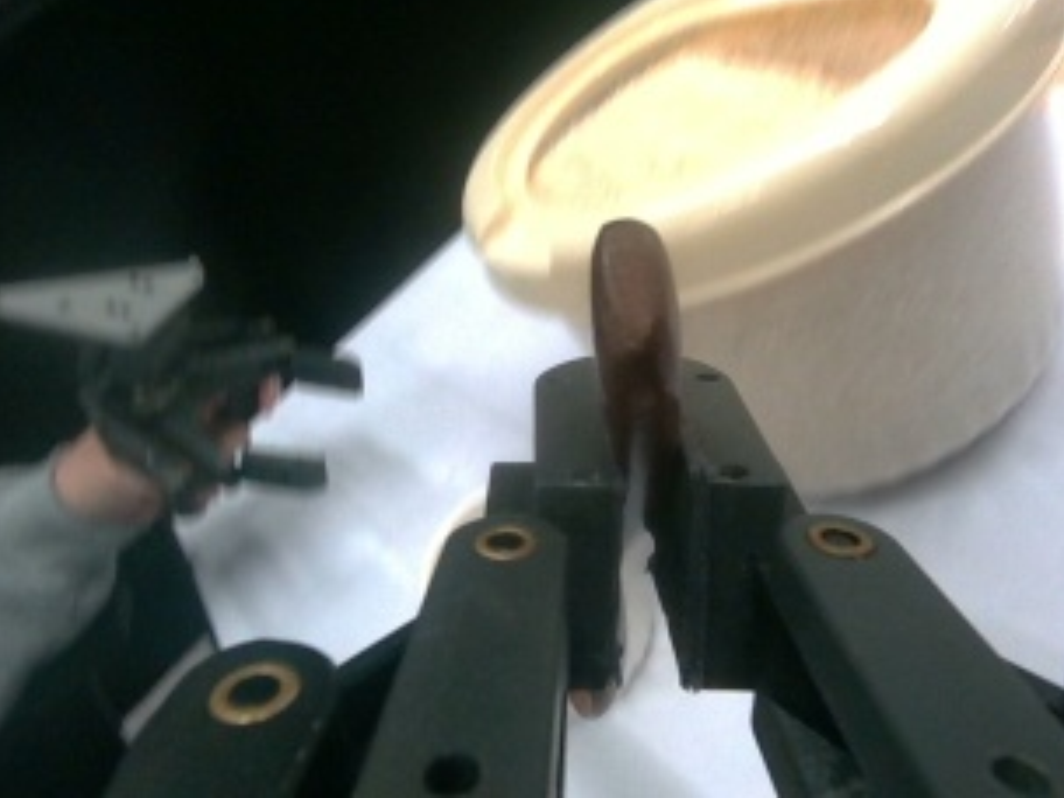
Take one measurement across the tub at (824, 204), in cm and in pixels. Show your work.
Real span ≈ 18.6 cm
Opposite edges: (467, 229), (1058, 229)
Span in the image = 1058 - 467 = 591 px
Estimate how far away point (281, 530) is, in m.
0.478
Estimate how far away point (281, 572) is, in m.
0.446
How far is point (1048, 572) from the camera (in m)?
0.231
